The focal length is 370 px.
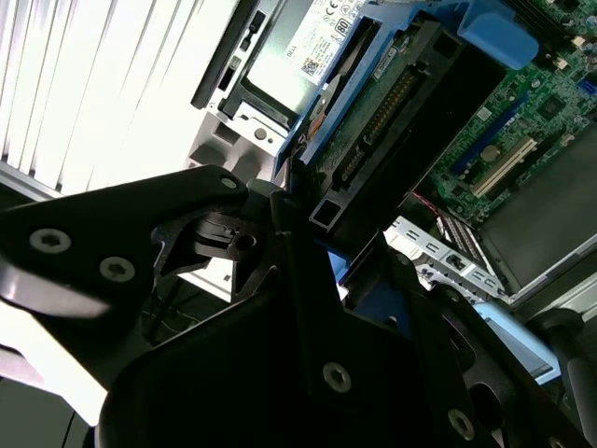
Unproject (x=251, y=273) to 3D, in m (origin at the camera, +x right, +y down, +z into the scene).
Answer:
(-0.014, 0.016, 0.113)

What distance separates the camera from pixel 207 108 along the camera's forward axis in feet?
0.920

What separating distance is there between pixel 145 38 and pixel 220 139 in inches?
5.65

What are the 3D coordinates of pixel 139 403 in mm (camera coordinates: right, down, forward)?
(-24, 27, 55)

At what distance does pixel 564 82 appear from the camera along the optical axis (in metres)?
0.382

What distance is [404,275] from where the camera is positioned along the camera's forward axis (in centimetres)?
11.7

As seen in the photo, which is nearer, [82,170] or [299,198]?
[299,198]

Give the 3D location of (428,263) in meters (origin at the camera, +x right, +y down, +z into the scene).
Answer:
(0.133, 0.042, 0.374)

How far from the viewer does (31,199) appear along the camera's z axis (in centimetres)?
54.6

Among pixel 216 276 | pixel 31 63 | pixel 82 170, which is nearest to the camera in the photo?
pixel 31 63

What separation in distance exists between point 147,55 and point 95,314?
440 millimetres

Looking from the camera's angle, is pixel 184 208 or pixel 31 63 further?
pixel 31 63

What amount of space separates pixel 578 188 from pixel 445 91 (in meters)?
0.375

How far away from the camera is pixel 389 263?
119 millimetres

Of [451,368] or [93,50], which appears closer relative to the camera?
[451,368]

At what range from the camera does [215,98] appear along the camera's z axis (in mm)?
276

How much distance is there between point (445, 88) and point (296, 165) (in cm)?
6.5

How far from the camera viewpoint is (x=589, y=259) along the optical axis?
0.311m

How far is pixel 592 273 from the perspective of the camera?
0.313m

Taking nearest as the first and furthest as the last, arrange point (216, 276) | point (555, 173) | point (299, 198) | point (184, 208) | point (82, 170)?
1. point (184, 208)
2. point (299, 198)
3. point (555, 173)
4. point (82, 170)
5. point (216, 276)

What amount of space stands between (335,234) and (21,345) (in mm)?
87

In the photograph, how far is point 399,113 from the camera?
10.6 centimetres

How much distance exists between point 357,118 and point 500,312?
20.29 inches
